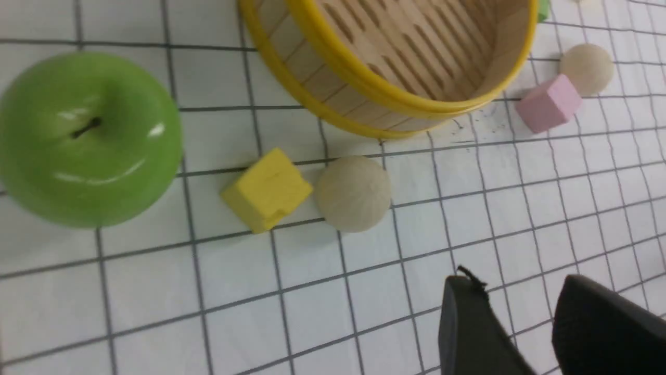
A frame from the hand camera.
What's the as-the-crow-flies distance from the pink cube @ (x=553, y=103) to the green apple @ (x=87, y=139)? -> ~0.362m
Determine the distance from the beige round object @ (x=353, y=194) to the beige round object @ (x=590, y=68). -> ~0.296m
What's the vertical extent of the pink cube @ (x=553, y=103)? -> ~0.037m
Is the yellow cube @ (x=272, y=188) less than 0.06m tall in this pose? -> Yep
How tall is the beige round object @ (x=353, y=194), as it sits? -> ~0.038m
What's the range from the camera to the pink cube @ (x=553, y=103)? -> ~0.406m
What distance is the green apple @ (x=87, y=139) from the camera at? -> ~0.196m
